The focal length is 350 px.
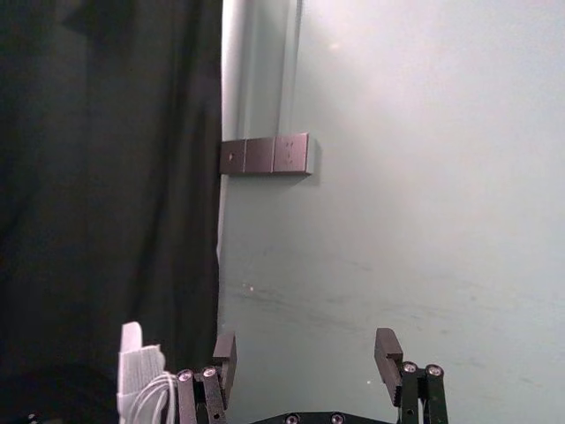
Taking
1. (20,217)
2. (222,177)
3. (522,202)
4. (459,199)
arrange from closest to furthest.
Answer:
1. (522,202)
2. (459,199)
3. (20,217)
4. (222,177)

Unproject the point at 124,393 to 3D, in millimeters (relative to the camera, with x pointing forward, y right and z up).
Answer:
(260, -119, -137)

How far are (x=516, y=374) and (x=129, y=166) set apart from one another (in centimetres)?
86.9

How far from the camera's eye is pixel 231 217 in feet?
3.08

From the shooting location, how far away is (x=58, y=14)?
2.300 feet

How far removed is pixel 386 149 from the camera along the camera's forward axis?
0.71 metres

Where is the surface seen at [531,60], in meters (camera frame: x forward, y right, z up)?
(0.582, 0.422, 0.257)

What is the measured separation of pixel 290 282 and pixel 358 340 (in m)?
0.20

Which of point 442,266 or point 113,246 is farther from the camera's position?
point 113,246

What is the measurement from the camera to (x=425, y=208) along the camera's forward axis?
0.67m

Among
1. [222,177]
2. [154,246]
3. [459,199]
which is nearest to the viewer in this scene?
[459,199]

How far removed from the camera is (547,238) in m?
0.56

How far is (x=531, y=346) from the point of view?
0.57m

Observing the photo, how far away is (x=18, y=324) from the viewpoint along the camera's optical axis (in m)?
0.69

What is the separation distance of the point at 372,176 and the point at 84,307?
0.70m

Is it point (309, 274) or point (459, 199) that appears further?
point (309, 274)

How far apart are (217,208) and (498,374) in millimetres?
708

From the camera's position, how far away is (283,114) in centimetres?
85.3

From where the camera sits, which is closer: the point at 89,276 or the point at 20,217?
the point at 20,217

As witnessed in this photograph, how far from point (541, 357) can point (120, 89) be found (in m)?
0.97

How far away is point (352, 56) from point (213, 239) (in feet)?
1.84

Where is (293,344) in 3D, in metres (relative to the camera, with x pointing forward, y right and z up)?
(0.814, 0.027, -0.310)

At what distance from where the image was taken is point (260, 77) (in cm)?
89.5
